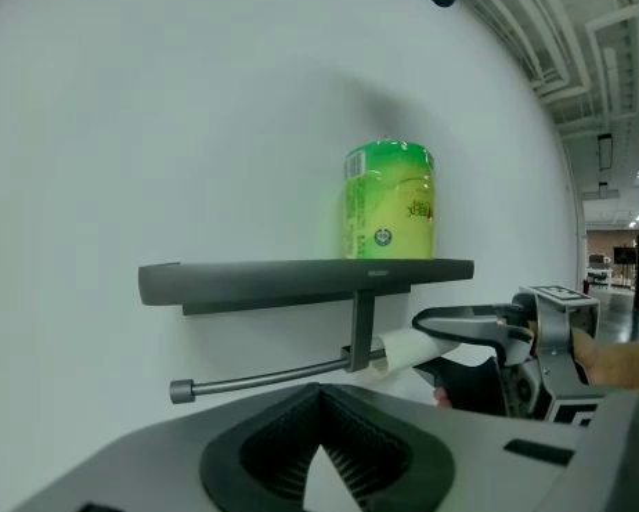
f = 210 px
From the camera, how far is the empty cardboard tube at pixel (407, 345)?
Somewhere near 6.8 in.

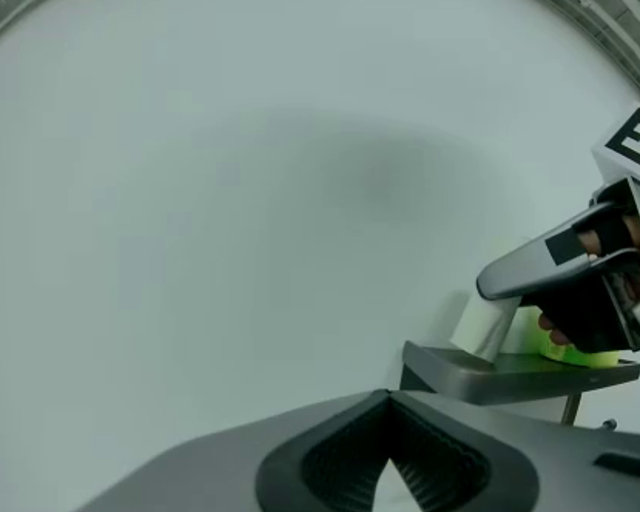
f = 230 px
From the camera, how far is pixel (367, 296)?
Somewhere near 7.9 in.

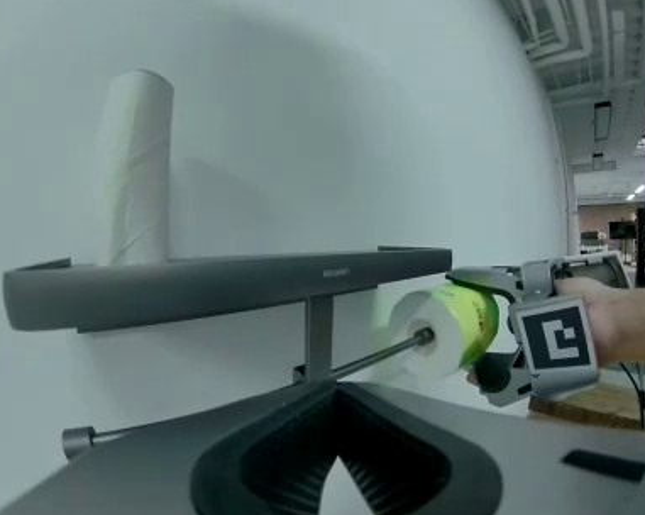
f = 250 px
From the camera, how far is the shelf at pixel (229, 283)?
Somewhere near 4.0 in.

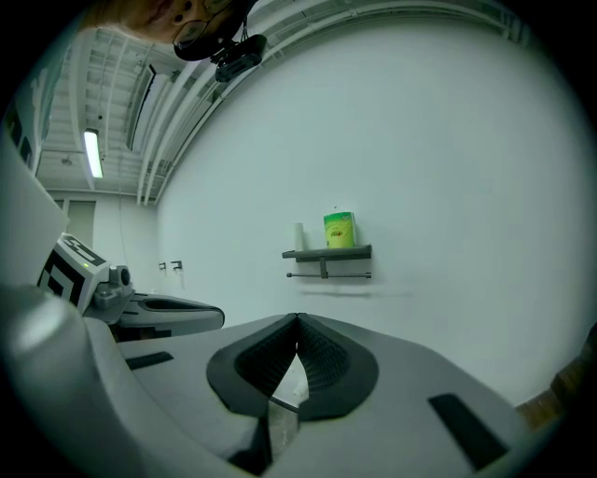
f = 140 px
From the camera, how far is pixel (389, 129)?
Somewhere near 14.8 in.

